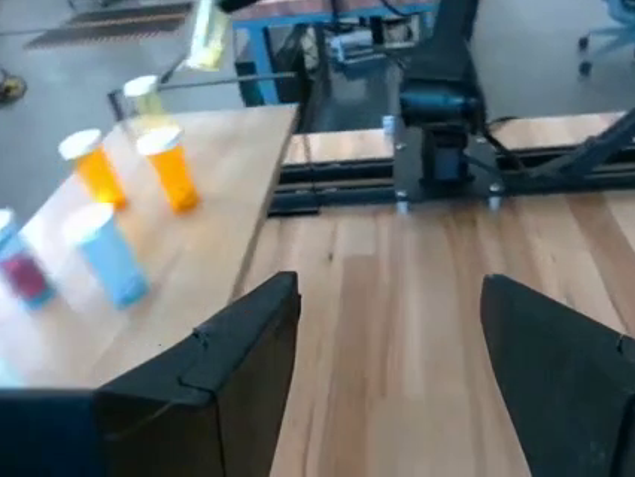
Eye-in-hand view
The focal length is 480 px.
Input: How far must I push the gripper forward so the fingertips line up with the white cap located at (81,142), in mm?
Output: 253 millimetres
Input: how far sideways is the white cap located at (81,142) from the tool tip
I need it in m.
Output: 0.213 metres left
